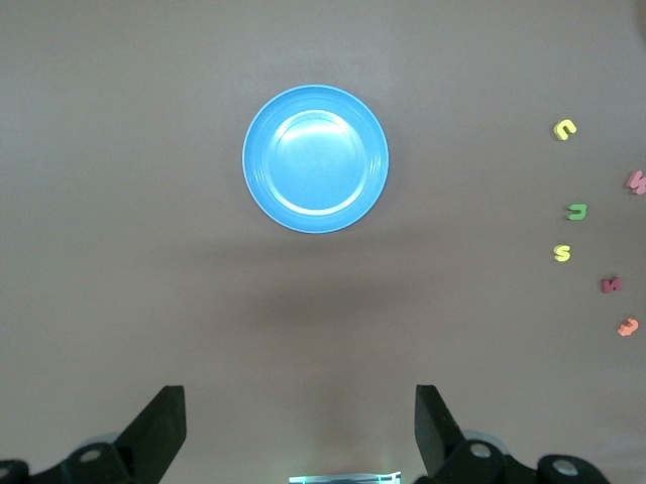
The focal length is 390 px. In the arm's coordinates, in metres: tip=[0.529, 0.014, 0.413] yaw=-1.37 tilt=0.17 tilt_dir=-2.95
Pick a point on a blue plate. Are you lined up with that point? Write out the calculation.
Blue plate: pixel (315, 151)
Spot straight below the gripper: (318, 216)
Gap right in the picture: about -0.002 m
Gap up in the picture: about 0.090 m
Picture right, in the arm's axes = (cos(yaw), sin(yaw)) = (cos(-1.37), sin(-1.37)) = (0.199, -0.980)
Picture up, in the arm's axes = (-sin(yaw), cos(yaw)) = (0.980, 0.199)
Move = gap right * picture right + gap up * picture up = -0.002 * (0.199, -0.980) + 0.090 * (0.980, 0.199) = (0.088, 0.020) m
Target = tip + move = (0.529, 0.014) + (0.088, 0.020) = (0.617, 0.034) m
Distance to move = sqrt(0.088^2 + 0.020^2) = 0.090 m
Lined up (within 0.02 m)? 0.090 >= 0.02, so no
